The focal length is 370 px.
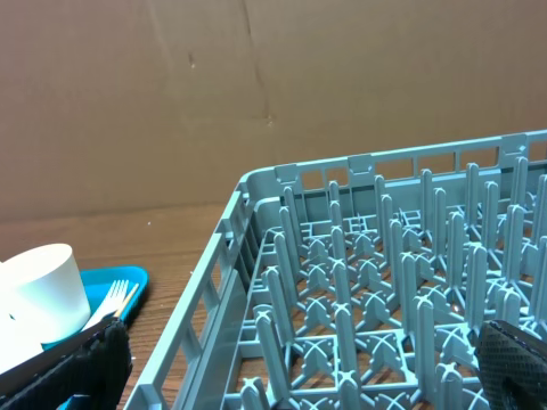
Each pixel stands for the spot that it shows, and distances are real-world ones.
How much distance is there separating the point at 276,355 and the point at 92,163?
57.9 cm

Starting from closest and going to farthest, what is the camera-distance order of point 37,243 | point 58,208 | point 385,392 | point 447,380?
point 447,380 < point 385,392 < point 37,243 < point 58,208

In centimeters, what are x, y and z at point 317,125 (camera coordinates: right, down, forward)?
(7.0, -12.5, 58.1)

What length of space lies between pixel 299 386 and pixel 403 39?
45.9 centimetres

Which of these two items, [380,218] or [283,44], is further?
[283,44]

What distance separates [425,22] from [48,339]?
0.59 meters

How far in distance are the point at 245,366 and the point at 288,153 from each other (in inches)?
14.57

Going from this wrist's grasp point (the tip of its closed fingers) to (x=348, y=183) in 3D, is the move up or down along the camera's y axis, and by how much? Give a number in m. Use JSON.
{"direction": "up", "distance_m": 0.062}

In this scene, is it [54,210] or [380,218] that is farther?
[54,210]

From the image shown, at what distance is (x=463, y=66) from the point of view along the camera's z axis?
50.0 centimetres

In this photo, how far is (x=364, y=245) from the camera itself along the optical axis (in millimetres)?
434

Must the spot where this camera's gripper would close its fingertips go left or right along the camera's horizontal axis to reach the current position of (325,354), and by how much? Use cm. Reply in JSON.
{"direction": "right", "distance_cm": 3.5}

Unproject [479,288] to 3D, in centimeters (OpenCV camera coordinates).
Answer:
(16.1, 6.6, 27.7)

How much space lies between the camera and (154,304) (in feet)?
1.43

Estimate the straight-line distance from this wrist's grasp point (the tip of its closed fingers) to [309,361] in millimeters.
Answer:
221

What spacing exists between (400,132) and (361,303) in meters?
0.31

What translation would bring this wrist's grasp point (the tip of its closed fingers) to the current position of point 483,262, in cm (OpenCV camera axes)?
(15.3, 1.0, 17.5)

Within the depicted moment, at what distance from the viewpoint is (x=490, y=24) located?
47.0 centimetres

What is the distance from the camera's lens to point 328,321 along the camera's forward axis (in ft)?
1.12

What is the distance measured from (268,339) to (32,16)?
63.1 centimetres

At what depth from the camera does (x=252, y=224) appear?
456 millimetres

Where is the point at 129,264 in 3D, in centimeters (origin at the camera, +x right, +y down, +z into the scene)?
(-20.0, 8.4, 53.4)

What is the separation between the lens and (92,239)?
63.9 cm

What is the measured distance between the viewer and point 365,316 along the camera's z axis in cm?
33.2

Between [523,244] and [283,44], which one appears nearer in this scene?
[523,244]

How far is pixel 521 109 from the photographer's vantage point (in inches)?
20.00

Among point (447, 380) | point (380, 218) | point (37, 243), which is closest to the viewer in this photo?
point (447, 380)
